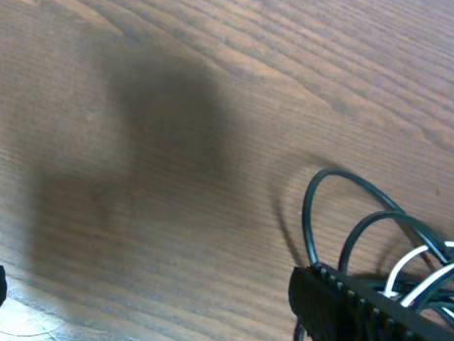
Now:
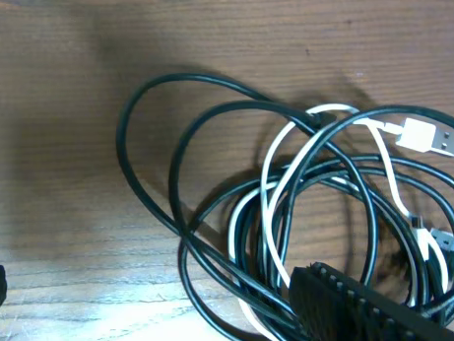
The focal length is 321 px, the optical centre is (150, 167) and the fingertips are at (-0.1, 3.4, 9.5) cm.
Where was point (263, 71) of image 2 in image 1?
[399, 194]
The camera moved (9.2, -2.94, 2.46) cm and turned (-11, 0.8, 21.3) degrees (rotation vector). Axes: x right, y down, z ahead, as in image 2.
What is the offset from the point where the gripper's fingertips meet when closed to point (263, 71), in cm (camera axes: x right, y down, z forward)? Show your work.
Match in image 1: (399, 194)
Lens distortion: small
Corrected for the turn = (399, 194) rotated by (11, -0.8, -21.3) degrees = (380, 40)
Shift in x = 380 − 263 = 117 px
Pixels from centre = 380 − 150 = 230 px
Depth = (focal length × move right − pixels from centre × move ahead) / shift = (321 × 9.2 − 230 × 2.46) / 117 = (2953.2 − 565.8) / 117 = 2387.4 / 117 = 20.4 cm
Right of the camera = (x − centre x) × depth / focal length = (263 − 150) × 20.4 / 321 = 7.2 cm
Down from the camera = (y − centre y) × depth / focal length = (71 − 167) × 20.4 / 321 = -6.1 cm
Offset = (right, down, depth) − fingertips = (7.2, -6.1, 20.4) − (-0.1, 3.4, 9.5) = (7.3, -9.5, 10.9) cm
If I closed now, would that point be between the fingertips? no
